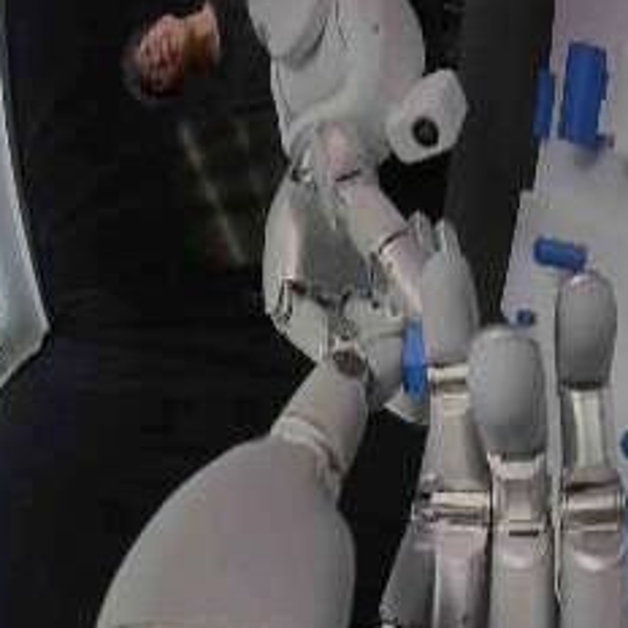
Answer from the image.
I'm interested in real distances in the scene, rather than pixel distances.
The distance from the spot at (613,250) to the spot at (155,420) is 1317 mm.
The camera is separated from the spot at (626,423) by 176 mm.
The spot at (101,312) lies at roughly 1932 mm from the camera.
Of the spot at (613,250) and the spot at (155,420), the more distant from the viewpoint is the spot at (155,420).
The spot at (607,123) is at a depth of 199 mm.
The spot at (112,550) has a depth from the camera of 822 mm.
